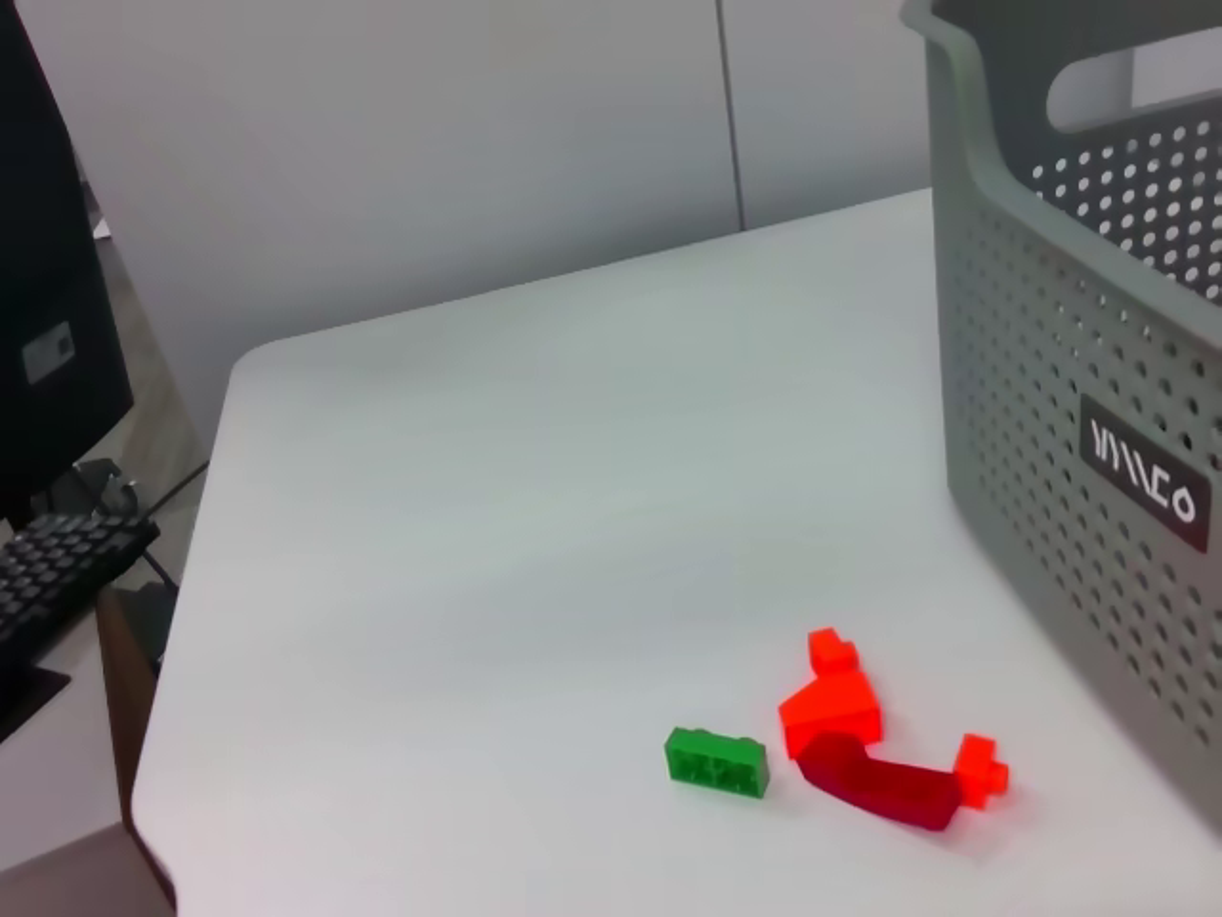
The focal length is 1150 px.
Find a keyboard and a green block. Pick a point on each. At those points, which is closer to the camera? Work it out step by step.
Keyboard: pixel (58, 564), depth ≈ 89.4 cm
Green block: pixel (701, 759), depth ≈ 37.1 cm
Compare the depths: 37.1 < 89.4
Answer: green block
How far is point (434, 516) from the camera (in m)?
0.54
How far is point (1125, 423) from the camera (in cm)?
29.5
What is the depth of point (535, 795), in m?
0.39
